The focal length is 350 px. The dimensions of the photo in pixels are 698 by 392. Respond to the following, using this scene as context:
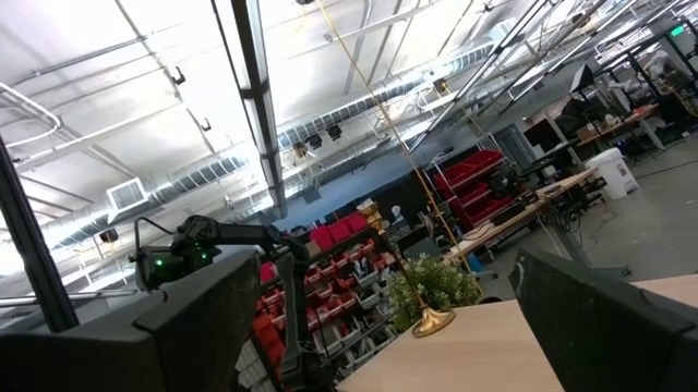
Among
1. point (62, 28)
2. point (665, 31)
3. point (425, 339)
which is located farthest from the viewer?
point (665, 31)

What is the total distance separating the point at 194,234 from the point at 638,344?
704 mm

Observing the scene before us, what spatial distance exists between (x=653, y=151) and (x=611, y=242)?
3246 mm

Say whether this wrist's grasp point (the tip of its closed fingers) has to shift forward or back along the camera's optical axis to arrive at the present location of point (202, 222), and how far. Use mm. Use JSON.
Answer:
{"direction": "forward", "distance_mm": 591}

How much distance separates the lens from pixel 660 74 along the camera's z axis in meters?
4.687

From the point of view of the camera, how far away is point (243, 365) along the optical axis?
8.922ft

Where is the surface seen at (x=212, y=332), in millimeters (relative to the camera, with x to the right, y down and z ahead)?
(-30, 29, 76)

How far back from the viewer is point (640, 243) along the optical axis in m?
2.921

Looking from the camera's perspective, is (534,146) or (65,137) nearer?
(65,137)

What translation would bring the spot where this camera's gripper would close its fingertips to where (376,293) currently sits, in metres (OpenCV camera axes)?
(0.169, 0.621, 2.297)

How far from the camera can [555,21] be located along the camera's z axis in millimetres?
4365

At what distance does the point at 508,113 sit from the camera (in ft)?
16.461

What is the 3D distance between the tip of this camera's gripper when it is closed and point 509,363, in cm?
24.9

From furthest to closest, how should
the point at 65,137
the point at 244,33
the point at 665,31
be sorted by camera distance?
the point at 665,31 > the point at 65,137 > the point at 244,33

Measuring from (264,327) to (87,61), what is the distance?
6.621 ft

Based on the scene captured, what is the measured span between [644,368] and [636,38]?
21.041 ft

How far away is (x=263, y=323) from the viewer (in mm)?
2636

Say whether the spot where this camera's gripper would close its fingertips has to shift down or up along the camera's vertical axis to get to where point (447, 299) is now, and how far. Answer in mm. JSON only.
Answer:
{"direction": "down", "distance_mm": 165}

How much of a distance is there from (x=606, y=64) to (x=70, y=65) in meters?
5.933

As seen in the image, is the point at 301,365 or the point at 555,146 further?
the point at 555,146

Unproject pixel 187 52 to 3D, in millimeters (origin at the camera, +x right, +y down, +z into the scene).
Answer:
(-966, -868, 2080)

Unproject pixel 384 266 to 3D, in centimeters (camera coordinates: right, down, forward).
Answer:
(24.1, 47.2, 250.4)

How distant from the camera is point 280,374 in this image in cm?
71.7

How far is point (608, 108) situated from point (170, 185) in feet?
18.371

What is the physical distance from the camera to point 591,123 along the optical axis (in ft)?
16.520

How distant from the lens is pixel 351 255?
251.3 centimetres

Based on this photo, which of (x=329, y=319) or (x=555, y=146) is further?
(x=555, y=146)
